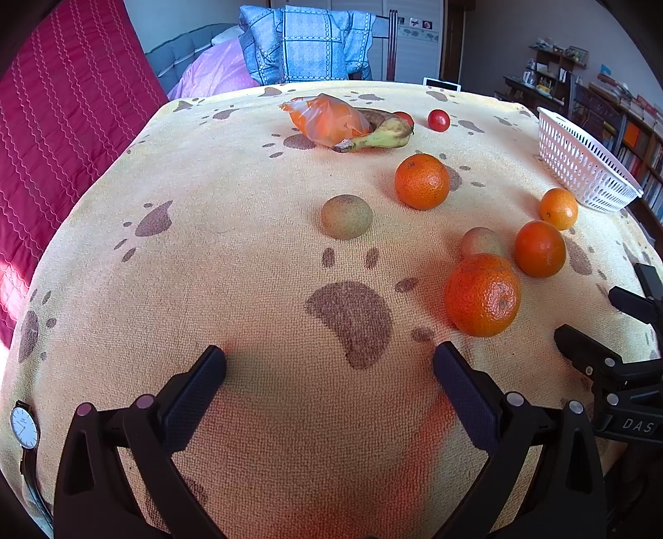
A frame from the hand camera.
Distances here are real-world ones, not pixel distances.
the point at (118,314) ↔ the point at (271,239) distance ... 113 mm
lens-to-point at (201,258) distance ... 146 mm
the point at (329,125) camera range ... 187 mm
